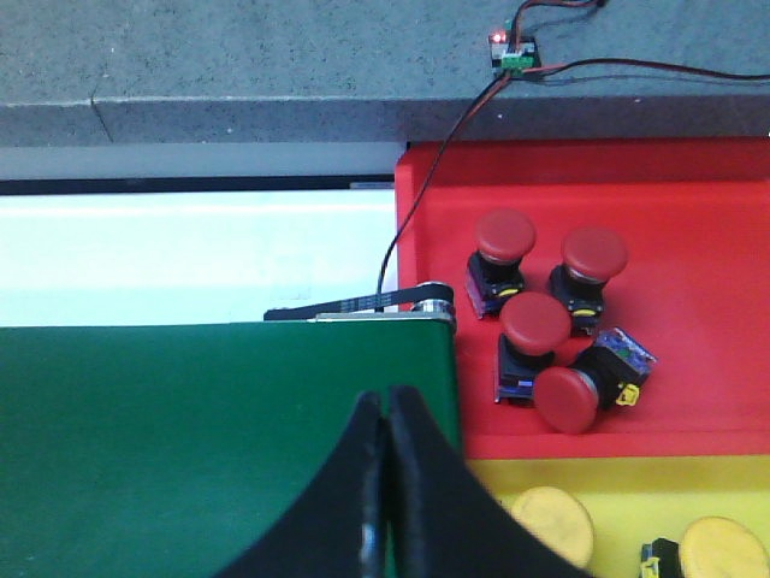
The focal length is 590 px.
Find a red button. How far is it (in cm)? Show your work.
Location: (535, 322)
Edge pixels: (517, 295), (552, 348)
Span in pixels = sqrt((552 - 517)^2 + (348 - 295)^2) = 64 px
Physical span ≈ 3.6 cm
Depth = focal length * physical span / span in pixels = 590 * 3.6 / 64 = 33.2 cm
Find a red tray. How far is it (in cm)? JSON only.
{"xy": [686, 201], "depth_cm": 47.7}
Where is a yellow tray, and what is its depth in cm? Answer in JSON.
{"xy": [640, 500], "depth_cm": 34.0}
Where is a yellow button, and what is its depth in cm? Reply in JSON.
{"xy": [549, 512], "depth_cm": 26.5}
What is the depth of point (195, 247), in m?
0.461
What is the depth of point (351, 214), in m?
0.478
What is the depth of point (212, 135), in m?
0.438
